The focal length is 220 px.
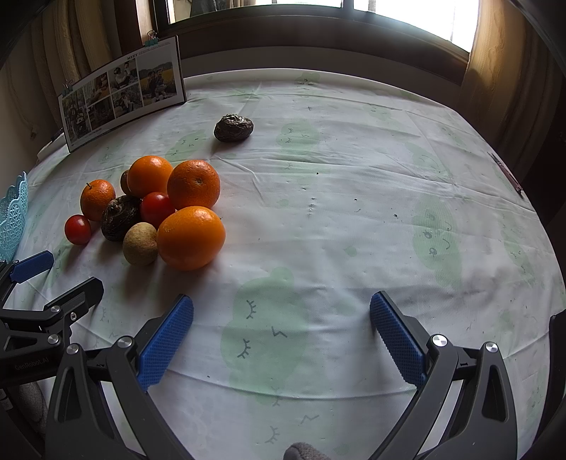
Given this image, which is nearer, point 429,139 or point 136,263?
point 136,263

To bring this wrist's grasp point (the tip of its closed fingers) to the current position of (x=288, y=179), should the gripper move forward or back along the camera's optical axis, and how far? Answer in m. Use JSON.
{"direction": "forward", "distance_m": 0.042}

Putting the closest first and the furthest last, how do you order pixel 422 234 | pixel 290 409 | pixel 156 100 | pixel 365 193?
pixel 290 409
pixel 422 234
pixel 365 193
pixel 156 100

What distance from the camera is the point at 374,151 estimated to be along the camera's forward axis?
0.649 ft

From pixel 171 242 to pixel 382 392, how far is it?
13.6cm

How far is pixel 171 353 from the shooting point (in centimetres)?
7.8

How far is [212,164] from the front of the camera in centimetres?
18.8

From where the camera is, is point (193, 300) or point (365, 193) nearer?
point (193, 300)

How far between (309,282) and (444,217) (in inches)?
5.20

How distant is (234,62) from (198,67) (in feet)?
0.44

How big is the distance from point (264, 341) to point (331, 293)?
44 millimetres

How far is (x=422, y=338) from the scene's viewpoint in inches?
2.58

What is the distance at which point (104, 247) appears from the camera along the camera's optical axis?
135mm

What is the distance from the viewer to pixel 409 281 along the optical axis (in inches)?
4.57

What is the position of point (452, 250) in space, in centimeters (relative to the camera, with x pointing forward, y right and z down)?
(12.7, 13.0, 1.3)

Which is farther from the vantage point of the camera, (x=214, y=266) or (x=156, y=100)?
(x=156, y=100)

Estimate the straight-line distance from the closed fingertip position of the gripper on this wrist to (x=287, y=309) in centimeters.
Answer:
1.9

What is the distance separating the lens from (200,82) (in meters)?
0.35

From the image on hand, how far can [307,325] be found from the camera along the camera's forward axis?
0.10 metres

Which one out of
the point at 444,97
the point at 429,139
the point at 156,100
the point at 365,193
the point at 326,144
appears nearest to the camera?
the point at 365,193

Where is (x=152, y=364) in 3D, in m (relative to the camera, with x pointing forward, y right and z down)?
(0.062, -0.050, 0.051)

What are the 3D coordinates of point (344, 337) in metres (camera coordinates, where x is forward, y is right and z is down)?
(0.100, 0.033, 0.054)

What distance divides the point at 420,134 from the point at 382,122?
57mm

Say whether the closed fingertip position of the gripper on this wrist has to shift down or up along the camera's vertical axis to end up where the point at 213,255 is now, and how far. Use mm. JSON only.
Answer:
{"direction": "up", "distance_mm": 24}

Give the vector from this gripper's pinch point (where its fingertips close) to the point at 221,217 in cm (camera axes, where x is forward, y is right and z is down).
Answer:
(2.1, -4.3, -4.8)

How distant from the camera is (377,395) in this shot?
0.08 metres

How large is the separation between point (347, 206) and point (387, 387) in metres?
0.12
